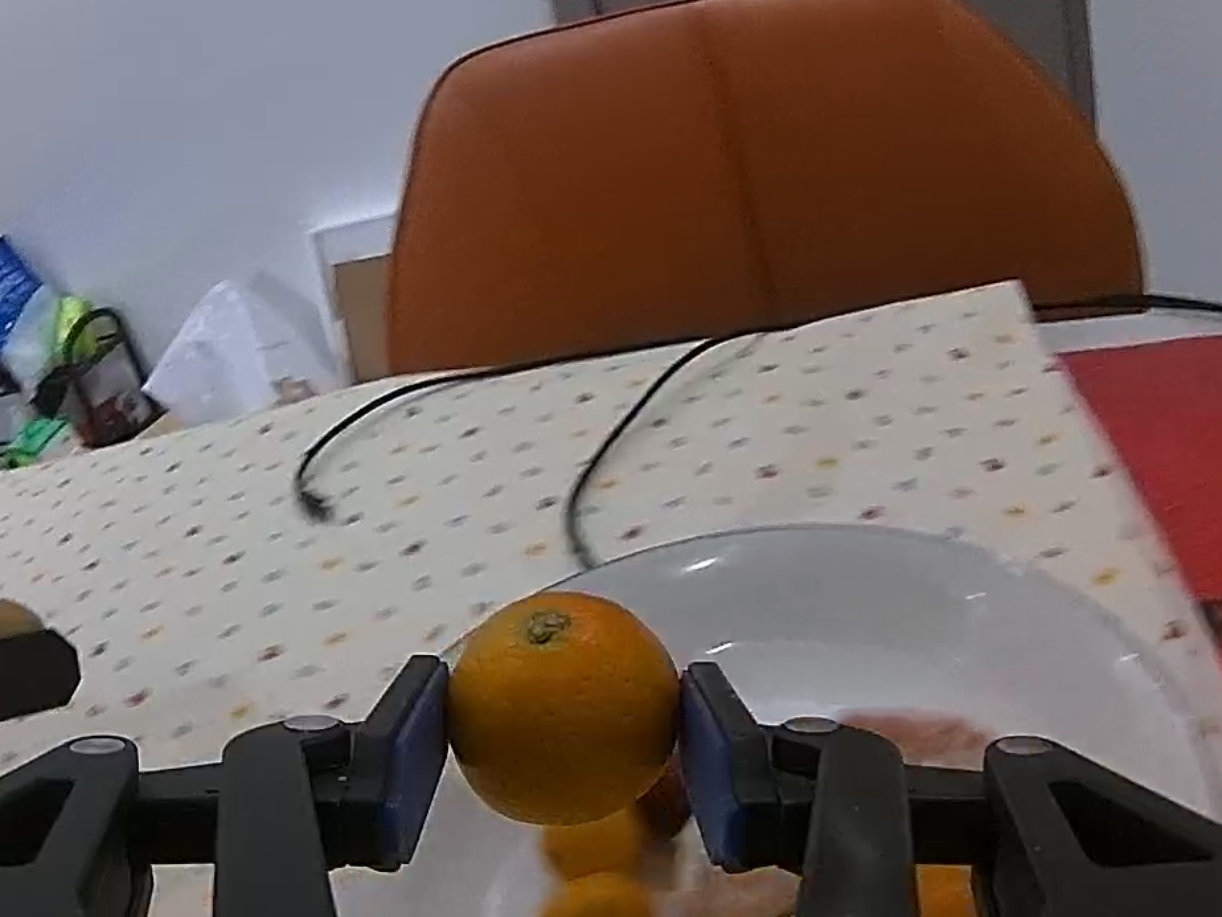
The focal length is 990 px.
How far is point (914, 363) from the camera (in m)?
0.427
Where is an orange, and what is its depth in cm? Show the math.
Pixel: (566, 695)
Edges: (562, 593), (562, 823)
Span in pixels = 823 − 593 = 230 px
Real span ≈ 3.2 cm
Distance from the camera = focal length × real span / span in pixels = 990 × 3.2 / 230 = 13.8 cm
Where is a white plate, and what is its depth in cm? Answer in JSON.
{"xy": [816, 618], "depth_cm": 27.1}
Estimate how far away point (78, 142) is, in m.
1.714
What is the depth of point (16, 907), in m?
0.057
